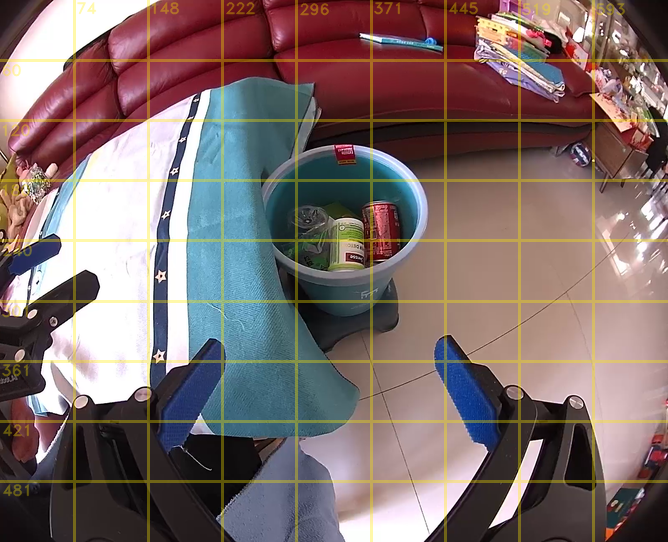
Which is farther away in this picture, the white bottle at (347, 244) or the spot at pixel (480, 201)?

the spot at pixel (480, 201)

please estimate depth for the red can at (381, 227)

around 384 mm

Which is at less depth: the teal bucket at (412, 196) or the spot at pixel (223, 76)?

the teal bucket at (412, 196)

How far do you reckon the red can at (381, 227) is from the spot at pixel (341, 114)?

around 347 mm

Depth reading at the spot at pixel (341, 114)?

around 538 mm

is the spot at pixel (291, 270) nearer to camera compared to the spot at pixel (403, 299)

yes

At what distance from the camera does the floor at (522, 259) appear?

around 719 mm

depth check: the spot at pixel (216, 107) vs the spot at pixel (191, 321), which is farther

the spot at pixel (216, 107)

